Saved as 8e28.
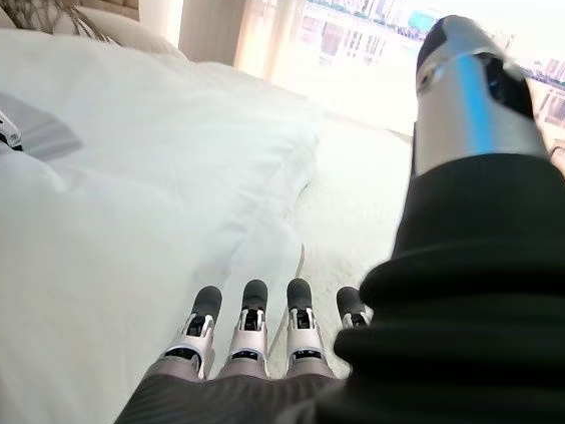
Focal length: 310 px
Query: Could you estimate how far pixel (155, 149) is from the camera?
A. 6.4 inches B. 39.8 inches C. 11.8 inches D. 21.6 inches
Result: C. 11.8 inches
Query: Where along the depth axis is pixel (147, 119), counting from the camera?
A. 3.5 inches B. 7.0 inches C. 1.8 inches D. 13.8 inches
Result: D. 13.8 inches
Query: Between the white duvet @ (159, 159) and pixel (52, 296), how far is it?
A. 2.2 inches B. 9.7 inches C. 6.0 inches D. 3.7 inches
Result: C. 6.0 inches
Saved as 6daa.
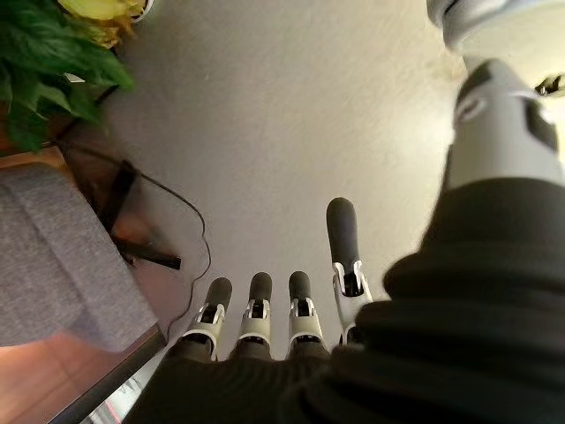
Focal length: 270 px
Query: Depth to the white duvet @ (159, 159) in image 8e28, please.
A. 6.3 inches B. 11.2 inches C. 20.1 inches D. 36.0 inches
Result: B. 11.2 inches
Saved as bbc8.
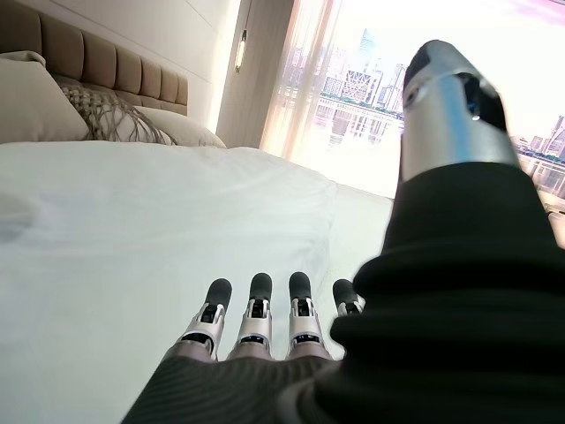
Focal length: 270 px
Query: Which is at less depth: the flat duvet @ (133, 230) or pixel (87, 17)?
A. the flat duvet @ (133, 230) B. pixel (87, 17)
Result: A. the flat duvet @ (133, 230)
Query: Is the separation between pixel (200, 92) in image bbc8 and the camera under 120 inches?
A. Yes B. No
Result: A. Yes
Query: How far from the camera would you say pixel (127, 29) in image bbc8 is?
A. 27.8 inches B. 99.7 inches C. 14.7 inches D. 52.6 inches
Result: D. 52.6 inches
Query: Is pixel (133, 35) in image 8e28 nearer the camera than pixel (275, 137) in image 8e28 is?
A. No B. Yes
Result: A. No
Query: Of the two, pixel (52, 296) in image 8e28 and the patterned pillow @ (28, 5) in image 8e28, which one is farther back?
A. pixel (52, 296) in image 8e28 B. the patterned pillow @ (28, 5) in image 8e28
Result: B. the patterned pillow @ (28, 5) in image 8e28
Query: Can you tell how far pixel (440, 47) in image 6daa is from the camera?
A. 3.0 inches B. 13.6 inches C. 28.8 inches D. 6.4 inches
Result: B. 13.6 inches
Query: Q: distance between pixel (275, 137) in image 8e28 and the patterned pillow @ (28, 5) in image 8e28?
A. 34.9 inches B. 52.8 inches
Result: A. 34.9 inches
